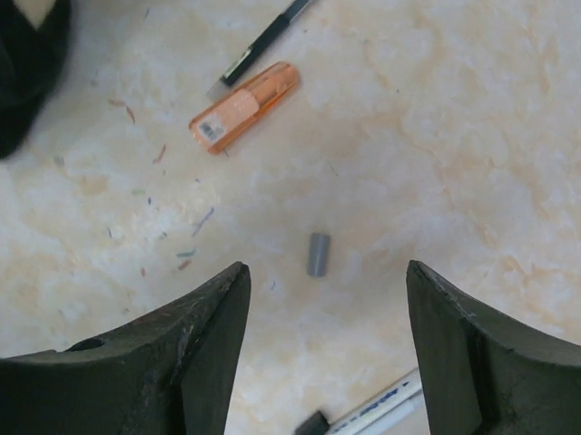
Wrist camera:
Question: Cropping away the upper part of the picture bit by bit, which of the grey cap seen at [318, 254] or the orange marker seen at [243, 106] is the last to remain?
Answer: the grey cap

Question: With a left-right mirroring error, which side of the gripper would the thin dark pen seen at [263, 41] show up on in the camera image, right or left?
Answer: right

